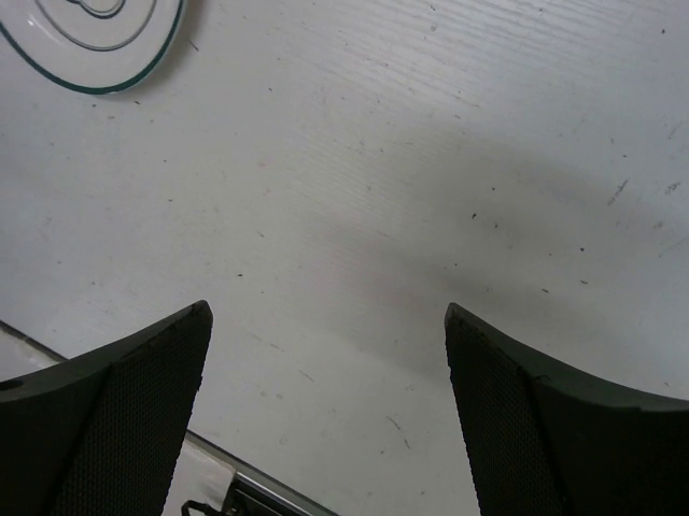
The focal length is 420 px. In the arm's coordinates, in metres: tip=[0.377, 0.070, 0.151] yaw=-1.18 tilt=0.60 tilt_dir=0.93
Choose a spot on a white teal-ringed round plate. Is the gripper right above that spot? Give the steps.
White teal-ringed round plate: pixel (94, 47)
Where the gripper would land: (406, 214)
Offset right in the image ≈ -0.230 m
Offset up in the image ≈ 0.102 m
Image right, in the arm's axes = (cos(yaw), sin(yaw)) = (cos(-1.18), sin(-1.18)) = (0.381, -0.925)
Image up, in the arm's axes = (-sin(yaw), cos(yaw)) = (0.925, 0.381)
Move = offset right × image right + offset up × image up = -0.230 × (0.381, -0.925) + 0.102 × (0.925, 0.381) = (0.007, 0.252) m
New position = tip + move = (0.377, 0.070) + (0.007, 0.252) = (0.384, 0.322) m
Distance to move = √(0.007² + 0.252²) = 0.252 m
Lined up (within 0.02 m)? 0.252 ≥ 0.02, so no
